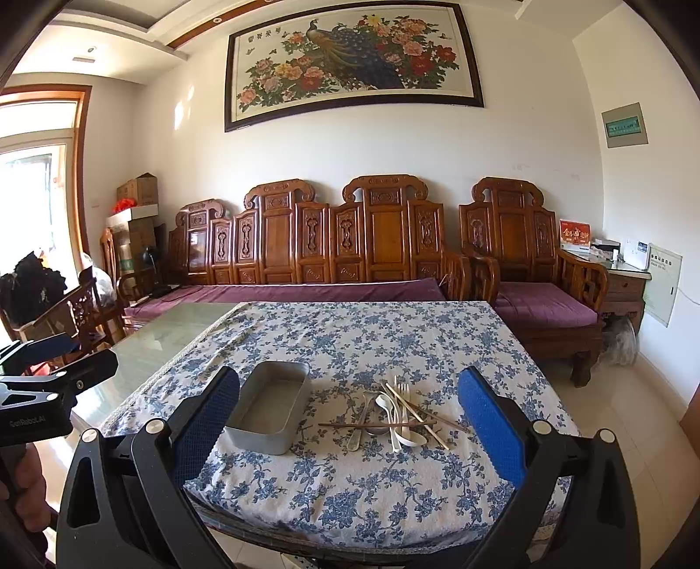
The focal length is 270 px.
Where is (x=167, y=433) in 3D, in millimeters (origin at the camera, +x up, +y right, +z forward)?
(-44, -58, 64)

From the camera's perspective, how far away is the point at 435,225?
1.519m

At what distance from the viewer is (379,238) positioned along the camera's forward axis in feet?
5.220

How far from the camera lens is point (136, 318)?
140.4 centimetres

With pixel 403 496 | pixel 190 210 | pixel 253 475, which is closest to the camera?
pixel 403 496

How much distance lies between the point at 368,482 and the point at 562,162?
2.107 meters

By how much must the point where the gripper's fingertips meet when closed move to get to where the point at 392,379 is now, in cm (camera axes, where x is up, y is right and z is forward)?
(-14.6, 9.6, 43.5)

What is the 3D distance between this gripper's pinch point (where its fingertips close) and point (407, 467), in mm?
325

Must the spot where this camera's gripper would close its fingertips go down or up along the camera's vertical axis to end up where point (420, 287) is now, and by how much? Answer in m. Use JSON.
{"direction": "up", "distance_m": 0.081}

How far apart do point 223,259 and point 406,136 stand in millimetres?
1510

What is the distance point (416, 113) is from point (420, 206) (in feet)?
2.083

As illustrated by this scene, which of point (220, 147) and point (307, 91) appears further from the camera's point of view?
point (220, 147)

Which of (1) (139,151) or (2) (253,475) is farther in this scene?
(1) (139,151)

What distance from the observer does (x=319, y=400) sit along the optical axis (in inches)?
20.17

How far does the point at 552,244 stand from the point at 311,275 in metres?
1.610

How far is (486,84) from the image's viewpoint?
3.954ft

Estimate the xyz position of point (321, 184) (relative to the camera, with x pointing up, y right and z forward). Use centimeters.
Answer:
(72.2, -17.2, 164.0)

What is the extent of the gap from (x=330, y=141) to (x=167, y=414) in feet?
5.531

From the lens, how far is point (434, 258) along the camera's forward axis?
1542 millimetres

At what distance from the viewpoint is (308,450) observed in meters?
0.392

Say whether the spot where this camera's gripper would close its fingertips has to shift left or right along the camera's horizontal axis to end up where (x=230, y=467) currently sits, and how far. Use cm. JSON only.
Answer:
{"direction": "left", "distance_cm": 19.4}

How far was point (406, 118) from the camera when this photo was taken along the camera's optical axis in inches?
55.39

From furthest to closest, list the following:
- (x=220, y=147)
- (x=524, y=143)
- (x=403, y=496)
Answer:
(x=220, y=147) → (x=524, y=143) → (x=403, y=496)

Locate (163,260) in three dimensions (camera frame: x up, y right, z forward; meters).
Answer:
(0.293, -1.553, 1.873)

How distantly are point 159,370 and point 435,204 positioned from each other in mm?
1583

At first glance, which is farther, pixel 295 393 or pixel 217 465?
pixel 295 393

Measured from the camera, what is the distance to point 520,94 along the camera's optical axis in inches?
45.93
